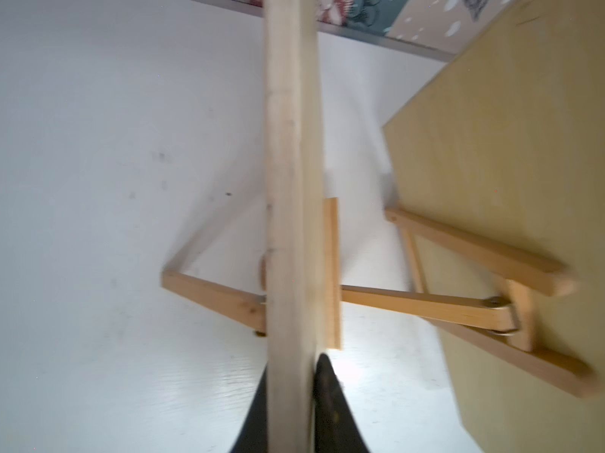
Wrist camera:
Operator: Work out which of pixel column 586, row 219 and pixel column 423, row 192 is closer to the camera.
Robot: pixel column 586, row 219
Operator: Say the depth of pixel column 191, row 53. (Unit: m) Just the number.
Robot: 0.351
Operator: Where along the depth axis is pixel column 202, row 108, counting from the camera in m? Just the number.
Robot: 0.354
Operator: How far into the scene is pixel column 75, row 251, counting from the camera in m? Just the number.
Robot: 0.306
